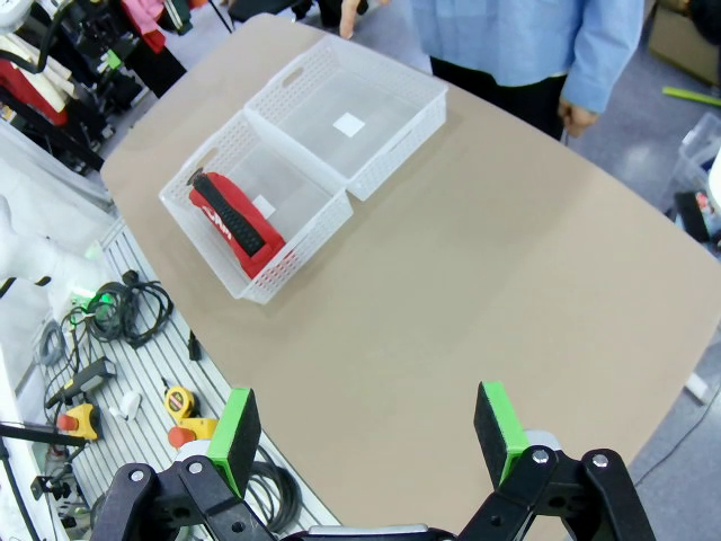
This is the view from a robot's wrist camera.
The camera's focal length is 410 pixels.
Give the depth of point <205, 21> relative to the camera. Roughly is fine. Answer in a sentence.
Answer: I'd estimate 2576 millimetres.
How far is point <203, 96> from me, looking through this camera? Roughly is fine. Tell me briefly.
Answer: Depth: 838 millimetres.
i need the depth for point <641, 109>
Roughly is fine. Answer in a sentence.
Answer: It's roughly 1440 millimetres from the lens.
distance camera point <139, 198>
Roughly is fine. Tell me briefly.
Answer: Approximately 780 millimetres.
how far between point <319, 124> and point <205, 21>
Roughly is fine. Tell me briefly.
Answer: approx 2792 millimetres
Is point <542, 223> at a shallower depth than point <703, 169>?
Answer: yes
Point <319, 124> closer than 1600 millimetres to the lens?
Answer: yes
